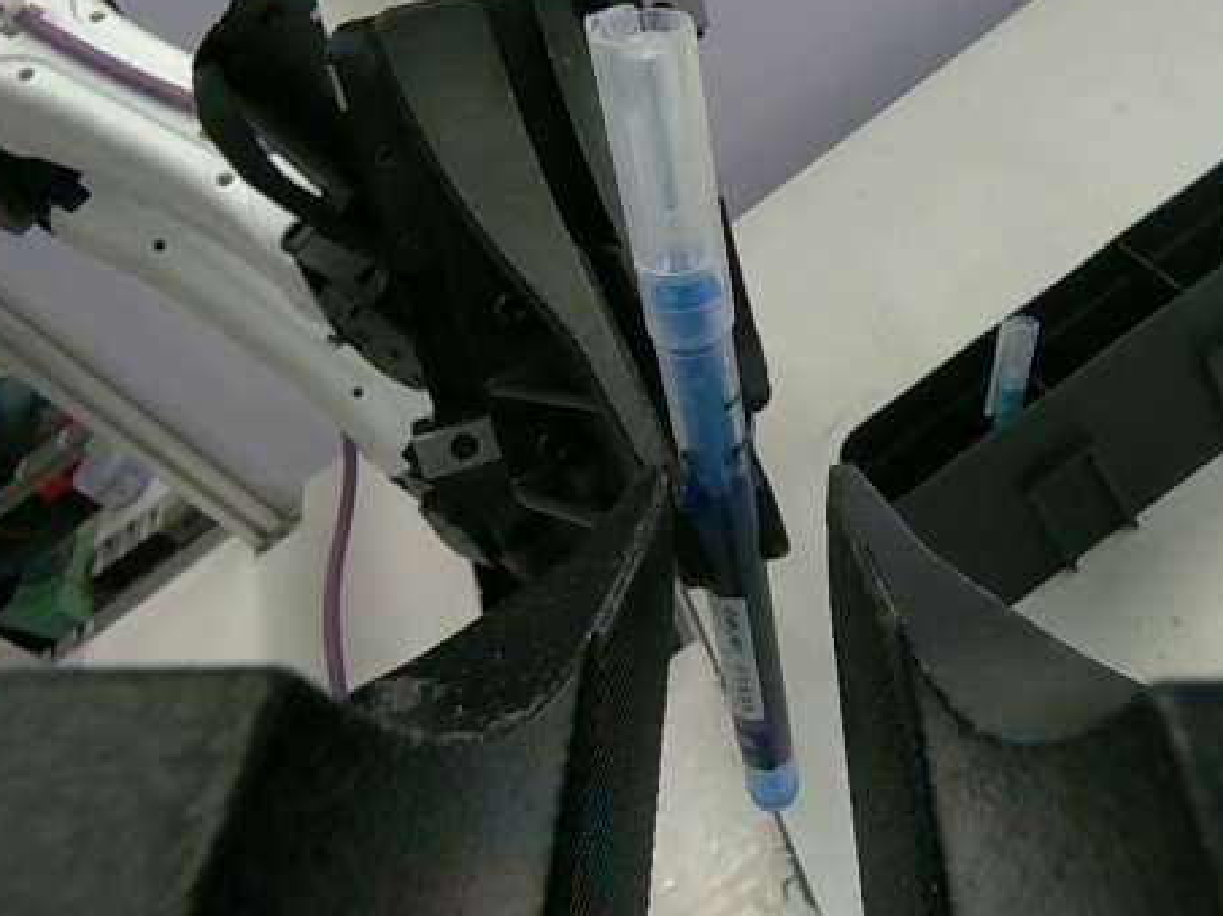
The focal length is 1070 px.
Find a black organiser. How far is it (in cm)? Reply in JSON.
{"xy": [1170, 352], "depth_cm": 42.9}
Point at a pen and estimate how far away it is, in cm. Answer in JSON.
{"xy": [643, 49], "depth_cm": 11.3}
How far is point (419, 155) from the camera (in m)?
0.193
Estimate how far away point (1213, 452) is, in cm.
47.2
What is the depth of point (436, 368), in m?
0.227
